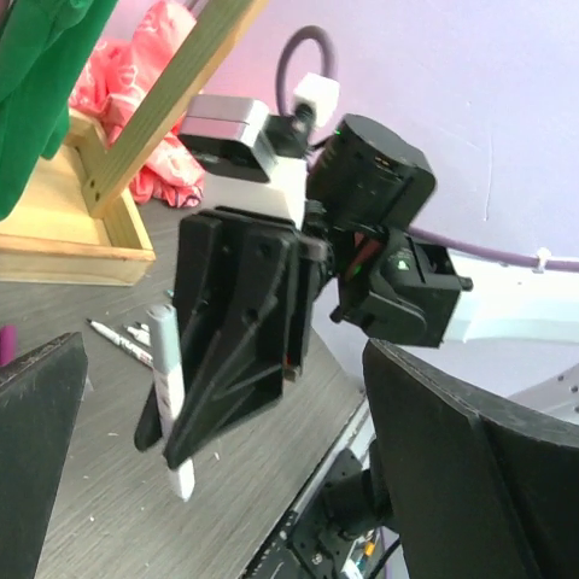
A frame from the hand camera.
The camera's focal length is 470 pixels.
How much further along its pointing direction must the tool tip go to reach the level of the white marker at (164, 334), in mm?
30 millimeters
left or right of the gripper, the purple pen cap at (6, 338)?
left
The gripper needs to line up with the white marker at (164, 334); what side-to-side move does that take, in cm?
left: 2.6 centimeters
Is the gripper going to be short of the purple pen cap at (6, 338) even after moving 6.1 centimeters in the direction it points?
yep
